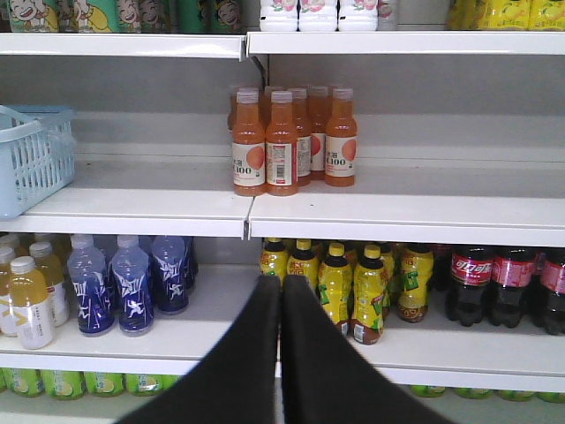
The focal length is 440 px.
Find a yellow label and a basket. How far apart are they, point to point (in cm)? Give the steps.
Yellow label: pixel (297, 267), depth ≈ 88.2 cm
Basket: pixel (36, 137), depth ≈ 76.9 cm
Offset across the image ≈ 52.1 cm
Depth offset = 88.2 - 76.9 = 11.3 cm
Distance = sqrt(offset across the image^2 + depth offset^2) = sqrt(52.1^2 + 11.3^2) = 53.3 cm
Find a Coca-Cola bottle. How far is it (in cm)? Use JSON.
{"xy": [471, 261], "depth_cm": 89.7}
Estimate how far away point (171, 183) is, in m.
0.926
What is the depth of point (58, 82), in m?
1.035
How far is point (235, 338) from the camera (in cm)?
8.4
